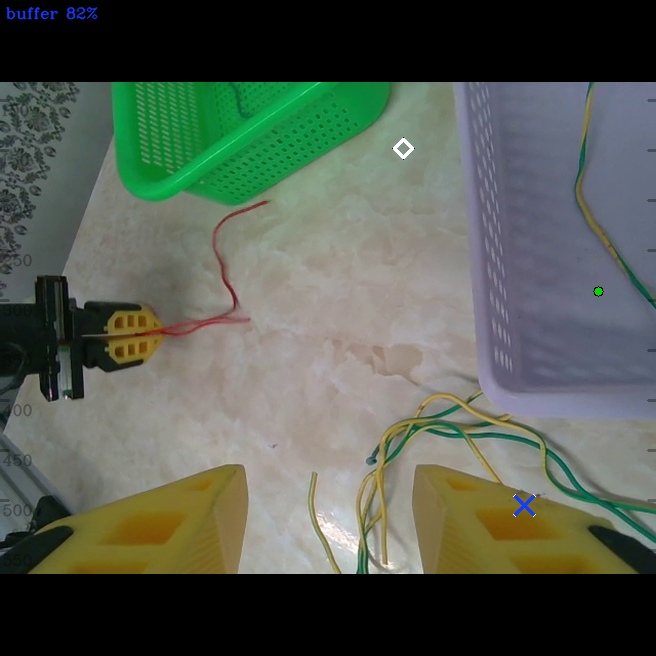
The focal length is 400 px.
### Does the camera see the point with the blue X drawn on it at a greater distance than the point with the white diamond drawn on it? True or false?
False

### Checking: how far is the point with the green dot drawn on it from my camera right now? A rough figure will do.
About 241 millimeters

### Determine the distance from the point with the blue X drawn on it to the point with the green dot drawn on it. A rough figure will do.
About 220 millimeters

